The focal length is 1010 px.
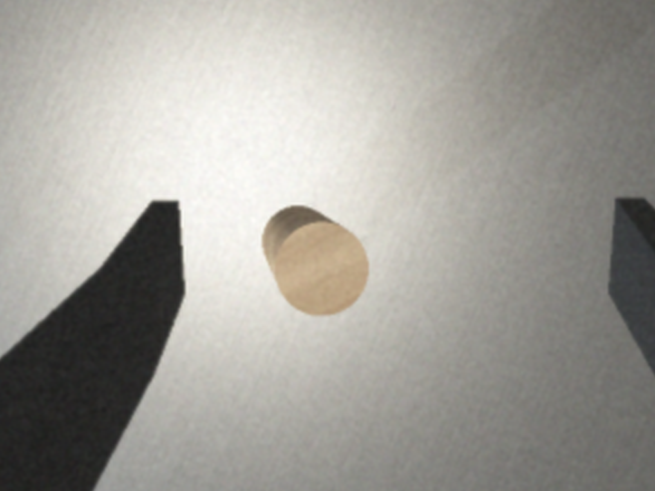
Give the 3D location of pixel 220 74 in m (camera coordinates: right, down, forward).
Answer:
(-0.033, -0.053, 0.308)

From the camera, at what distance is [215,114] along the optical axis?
309 millimetres

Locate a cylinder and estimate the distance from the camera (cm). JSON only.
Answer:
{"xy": [314, 260], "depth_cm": 24.2}

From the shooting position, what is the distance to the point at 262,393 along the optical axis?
319mm

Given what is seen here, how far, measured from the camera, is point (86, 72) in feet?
0.997

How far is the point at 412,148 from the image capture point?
31.7cm

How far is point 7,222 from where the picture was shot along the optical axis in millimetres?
306

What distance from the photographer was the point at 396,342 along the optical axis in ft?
1.057

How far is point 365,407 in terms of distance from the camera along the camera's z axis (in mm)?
323

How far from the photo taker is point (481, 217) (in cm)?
32.1
